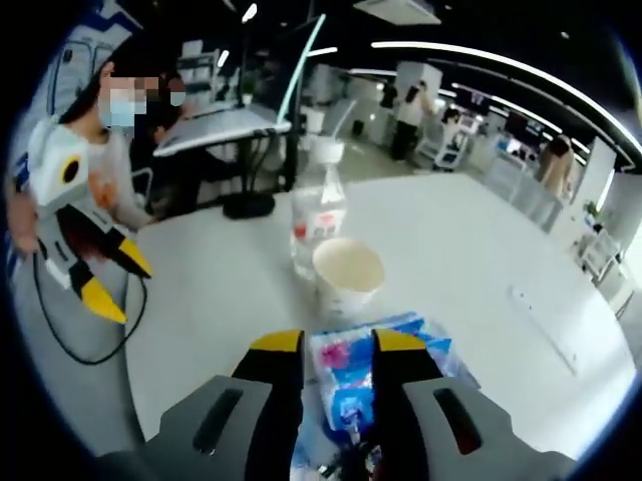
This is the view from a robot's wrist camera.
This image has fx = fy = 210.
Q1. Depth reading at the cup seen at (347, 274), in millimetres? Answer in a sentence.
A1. The cup seen at (347, 274) lies at roughly 225mm from the camera.

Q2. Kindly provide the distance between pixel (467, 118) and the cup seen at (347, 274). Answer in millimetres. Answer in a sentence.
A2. The estimated distance from the cup seen at (347, 274) to pixel (467, 118) is 3606mm.

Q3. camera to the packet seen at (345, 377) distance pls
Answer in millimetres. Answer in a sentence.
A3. The estimated depth of the packet seen at (345, 377) from the camera is 140mm.

